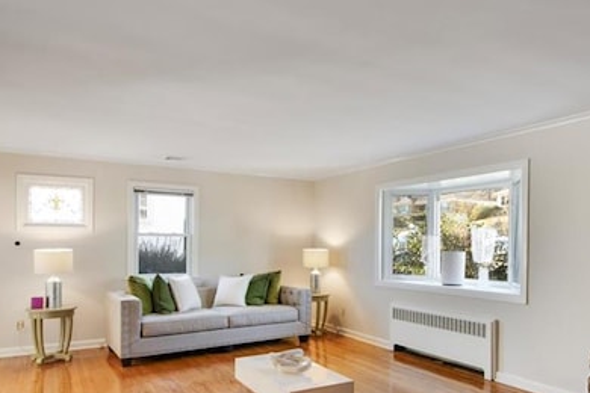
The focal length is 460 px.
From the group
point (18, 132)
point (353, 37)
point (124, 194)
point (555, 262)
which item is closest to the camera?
point (353, 37)

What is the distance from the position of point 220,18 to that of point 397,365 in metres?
3.80

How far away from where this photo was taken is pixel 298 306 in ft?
19.4

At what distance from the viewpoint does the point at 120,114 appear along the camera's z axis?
3.88 metres

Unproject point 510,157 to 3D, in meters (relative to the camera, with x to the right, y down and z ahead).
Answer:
(1.99, -0.35, 4.10)

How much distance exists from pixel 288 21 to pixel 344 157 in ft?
10.9

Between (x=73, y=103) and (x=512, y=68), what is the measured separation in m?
3.05

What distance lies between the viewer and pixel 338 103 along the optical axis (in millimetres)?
3422

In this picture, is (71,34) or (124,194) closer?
(71,34)

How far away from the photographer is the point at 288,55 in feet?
8.58

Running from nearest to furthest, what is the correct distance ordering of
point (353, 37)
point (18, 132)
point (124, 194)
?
point (353, 37), point (18, 132), point (124, 194)

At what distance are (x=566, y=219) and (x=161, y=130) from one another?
3.61 m

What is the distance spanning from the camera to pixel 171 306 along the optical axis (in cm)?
546

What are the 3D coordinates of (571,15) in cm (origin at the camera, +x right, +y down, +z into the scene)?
(124, -80, 204)

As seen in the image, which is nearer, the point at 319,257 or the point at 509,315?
the point at 509,315

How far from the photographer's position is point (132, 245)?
5.99 metres

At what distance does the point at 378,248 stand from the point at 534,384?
2.47 m

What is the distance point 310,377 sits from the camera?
335cm

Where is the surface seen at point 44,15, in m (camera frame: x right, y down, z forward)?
(-1.12, -0.81, 2.31)

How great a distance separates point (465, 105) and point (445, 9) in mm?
1433

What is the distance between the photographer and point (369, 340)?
5.70 metres

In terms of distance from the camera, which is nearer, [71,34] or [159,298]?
[71,34]

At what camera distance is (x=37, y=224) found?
18.2ft
